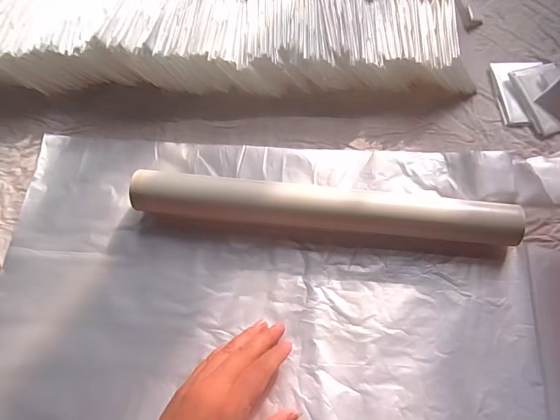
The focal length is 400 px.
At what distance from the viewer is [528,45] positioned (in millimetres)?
464

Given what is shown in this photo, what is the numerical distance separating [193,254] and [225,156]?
0.11m

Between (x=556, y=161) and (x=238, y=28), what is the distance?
36.7 cm

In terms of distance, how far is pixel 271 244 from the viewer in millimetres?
394

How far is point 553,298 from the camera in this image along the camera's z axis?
1.135 feet

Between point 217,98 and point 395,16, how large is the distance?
0.22 metres

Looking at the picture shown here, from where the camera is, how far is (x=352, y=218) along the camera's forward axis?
0.38m

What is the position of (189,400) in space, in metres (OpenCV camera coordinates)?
(-0.062, 0.133, 0.292)

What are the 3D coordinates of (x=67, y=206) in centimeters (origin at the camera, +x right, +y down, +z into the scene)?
(-20.7, -0.4, 42.4)

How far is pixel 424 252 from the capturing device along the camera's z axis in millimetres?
379

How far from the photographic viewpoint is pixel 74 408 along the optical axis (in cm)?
35.4

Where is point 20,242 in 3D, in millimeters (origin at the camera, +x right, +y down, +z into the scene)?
(-243, 30, 414)

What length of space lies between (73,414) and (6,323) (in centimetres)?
10.1

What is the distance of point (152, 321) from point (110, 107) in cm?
24.7

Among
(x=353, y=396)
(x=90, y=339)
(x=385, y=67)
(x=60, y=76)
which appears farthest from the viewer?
(x=60, y=76)

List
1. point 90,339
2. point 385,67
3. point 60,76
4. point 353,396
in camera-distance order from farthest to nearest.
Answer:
point 60,76 > point 385,67 > point 90,339 > point 353,396

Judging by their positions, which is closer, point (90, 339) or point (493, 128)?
point (90, 339)

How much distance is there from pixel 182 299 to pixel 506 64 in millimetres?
442

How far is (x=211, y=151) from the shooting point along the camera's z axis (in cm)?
43.8

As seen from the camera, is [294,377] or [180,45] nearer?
[294,377]

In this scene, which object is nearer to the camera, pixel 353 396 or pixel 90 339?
pixel 353 396

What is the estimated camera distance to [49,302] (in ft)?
1.27

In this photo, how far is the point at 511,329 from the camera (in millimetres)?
340
